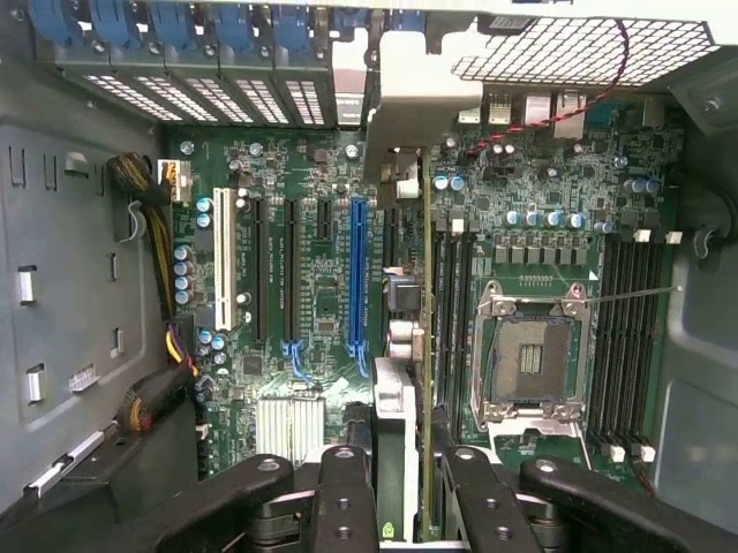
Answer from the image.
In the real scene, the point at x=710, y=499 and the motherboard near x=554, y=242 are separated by 176 millimeters, point to point.
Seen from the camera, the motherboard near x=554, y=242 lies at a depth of 290 millimeters.
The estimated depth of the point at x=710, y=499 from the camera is 264 millimeters.
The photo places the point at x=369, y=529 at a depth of 75 millimeters.
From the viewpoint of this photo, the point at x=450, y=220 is 280 millimeters away.
